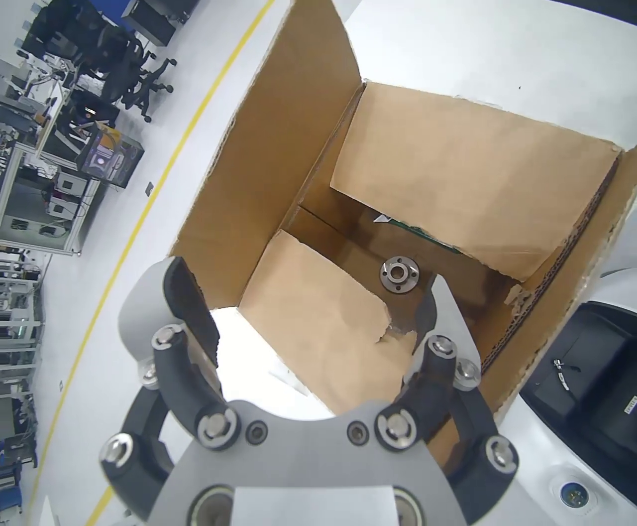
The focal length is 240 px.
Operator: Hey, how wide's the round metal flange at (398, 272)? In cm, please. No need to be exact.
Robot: It measures about 6 cm.
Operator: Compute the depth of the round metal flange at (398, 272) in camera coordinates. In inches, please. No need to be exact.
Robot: Roughly 14 in.
